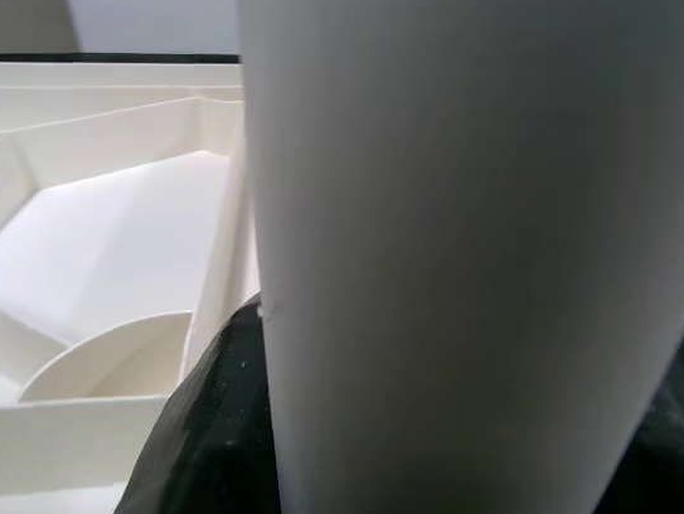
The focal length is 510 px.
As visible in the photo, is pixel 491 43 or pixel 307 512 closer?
pixel 491 43

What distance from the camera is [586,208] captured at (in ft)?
0.152

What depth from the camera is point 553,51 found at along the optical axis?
0.040 metres

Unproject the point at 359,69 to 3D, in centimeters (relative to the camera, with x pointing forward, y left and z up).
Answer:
(4.3, -0.1, 1.6)

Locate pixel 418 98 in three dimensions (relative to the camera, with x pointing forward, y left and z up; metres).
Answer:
(0.042, -0.006, 0.013)

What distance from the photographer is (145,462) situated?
6.0 centimetres

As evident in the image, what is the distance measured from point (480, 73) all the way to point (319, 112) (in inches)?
0.58

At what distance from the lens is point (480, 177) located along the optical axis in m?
0.044

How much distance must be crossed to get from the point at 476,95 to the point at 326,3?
15 millimetres

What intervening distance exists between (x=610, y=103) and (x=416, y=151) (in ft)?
0.056

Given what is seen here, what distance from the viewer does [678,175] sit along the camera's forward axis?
0.157 ft

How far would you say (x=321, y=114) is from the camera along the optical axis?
4.6 cm

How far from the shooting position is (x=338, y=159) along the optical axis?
0.047 metres

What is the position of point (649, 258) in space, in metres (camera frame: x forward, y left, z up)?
(0.053, -0.032, 0.000)

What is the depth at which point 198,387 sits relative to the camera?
0.205 feet

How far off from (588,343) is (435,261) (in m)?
0.022

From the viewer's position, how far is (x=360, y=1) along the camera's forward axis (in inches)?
1.60

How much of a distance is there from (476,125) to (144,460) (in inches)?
2.07

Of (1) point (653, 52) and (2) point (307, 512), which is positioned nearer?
(1) point (653, 52)
